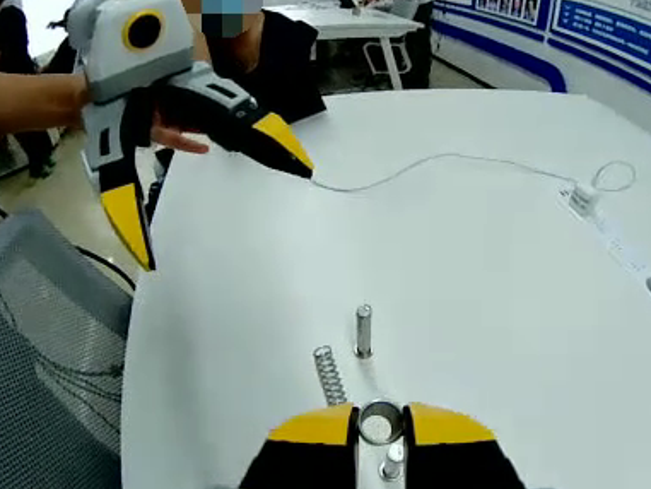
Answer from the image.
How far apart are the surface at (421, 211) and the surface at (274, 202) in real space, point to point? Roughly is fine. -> 190 millimetres.
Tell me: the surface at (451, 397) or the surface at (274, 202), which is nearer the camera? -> The surface at (451, 397).
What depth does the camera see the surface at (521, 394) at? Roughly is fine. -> 247 millimetres.
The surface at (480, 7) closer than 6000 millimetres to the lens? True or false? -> True.
